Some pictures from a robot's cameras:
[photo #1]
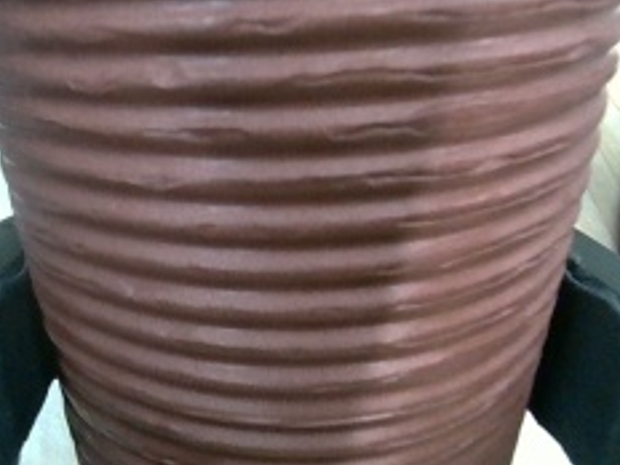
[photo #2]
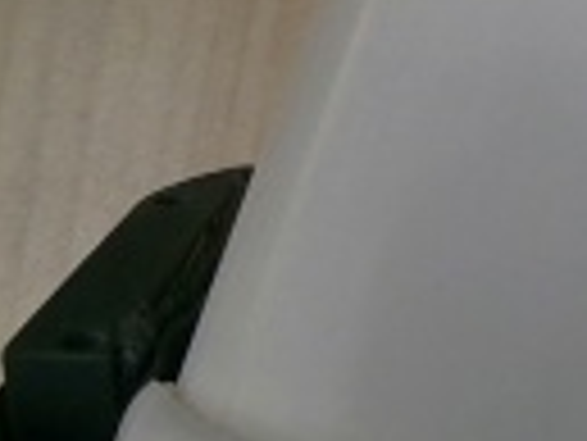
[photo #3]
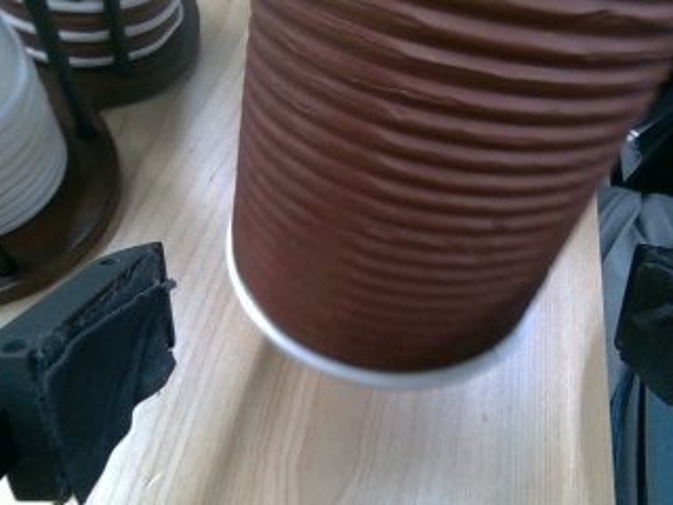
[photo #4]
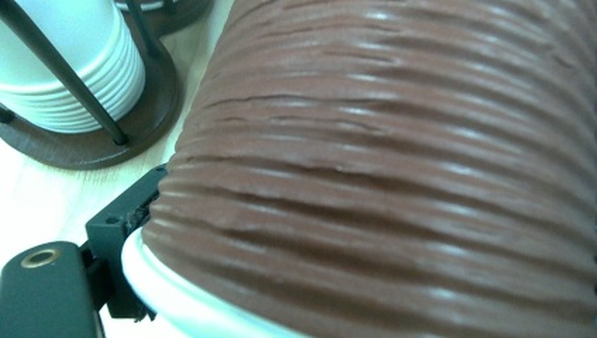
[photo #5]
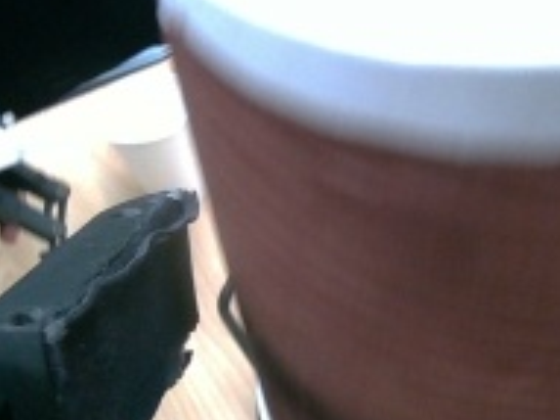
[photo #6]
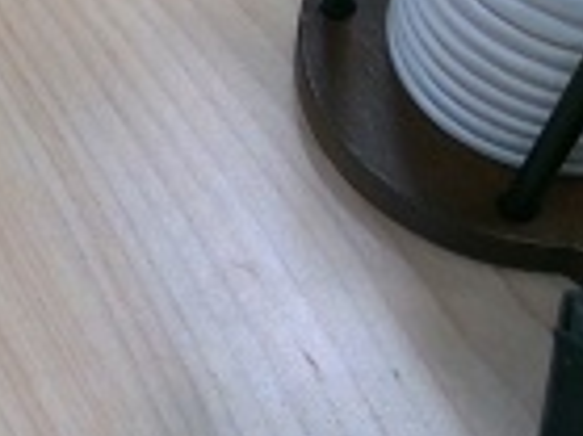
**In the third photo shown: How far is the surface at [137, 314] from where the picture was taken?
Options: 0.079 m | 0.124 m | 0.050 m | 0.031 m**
0.079 m

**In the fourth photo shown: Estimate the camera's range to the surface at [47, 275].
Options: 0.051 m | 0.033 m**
0.051 m

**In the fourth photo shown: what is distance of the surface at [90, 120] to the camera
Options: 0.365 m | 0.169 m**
0.169 m

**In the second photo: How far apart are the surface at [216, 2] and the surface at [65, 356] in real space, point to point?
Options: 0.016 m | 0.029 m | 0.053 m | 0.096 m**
0.096 m

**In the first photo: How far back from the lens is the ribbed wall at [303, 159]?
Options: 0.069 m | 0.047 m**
0.047 m

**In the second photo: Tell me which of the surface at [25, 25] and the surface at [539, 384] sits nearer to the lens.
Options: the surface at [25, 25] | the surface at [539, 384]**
the surface at [539, 384]

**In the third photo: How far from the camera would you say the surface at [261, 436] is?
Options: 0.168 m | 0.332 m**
0.168 m

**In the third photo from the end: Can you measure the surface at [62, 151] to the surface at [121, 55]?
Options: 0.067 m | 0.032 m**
0.067 m

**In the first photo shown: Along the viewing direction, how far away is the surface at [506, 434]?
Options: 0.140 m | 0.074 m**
0.074 m

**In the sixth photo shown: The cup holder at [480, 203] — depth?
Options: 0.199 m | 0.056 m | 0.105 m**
0.199 m

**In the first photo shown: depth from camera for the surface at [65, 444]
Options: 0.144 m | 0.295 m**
0.144 m

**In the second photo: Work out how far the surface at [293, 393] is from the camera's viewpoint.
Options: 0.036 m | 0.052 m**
0.052 m

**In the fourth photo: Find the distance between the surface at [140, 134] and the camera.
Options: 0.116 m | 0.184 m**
0.184 m

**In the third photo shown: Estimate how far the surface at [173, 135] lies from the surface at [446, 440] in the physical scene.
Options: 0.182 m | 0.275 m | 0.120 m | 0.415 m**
0.182 m

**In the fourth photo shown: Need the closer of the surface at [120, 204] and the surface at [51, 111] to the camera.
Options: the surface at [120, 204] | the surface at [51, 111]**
the surface at [120, 204]

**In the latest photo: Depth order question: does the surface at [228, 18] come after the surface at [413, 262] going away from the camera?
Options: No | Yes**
Yes

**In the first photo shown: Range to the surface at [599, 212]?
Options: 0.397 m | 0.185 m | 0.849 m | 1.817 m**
0.185 m

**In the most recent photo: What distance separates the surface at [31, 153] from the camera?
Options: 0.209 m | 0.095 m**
0.209 m

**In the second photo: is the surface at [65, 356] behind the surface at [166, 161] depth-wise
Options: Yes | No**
No

